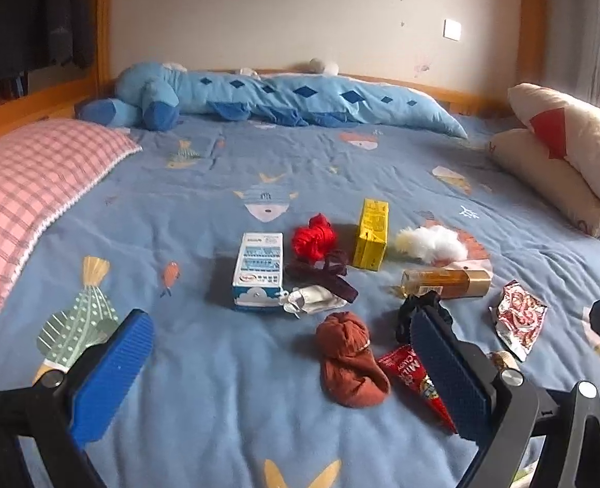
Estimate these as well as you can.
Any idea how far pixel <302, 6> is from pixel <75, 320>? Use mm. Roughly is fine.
1293
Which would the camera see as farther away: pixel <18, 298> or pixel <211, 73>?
pixel <211, 73>
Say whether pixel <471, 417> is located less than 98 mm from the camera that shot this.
Yes
